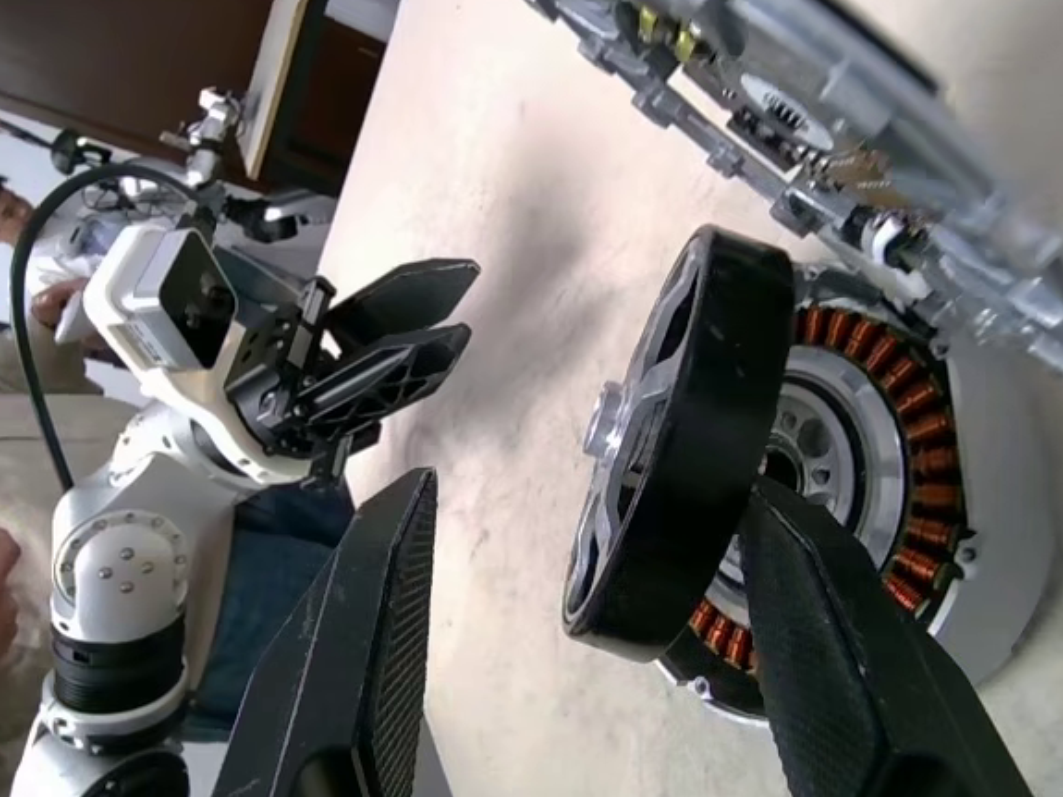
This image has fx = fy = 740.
In the real world, the longest dimension of the rotor at (677, 444) is about 5.8 cm.
The distance from the rotor at (677, 444) to the housing at (1008, 502) is 7.3 cm.
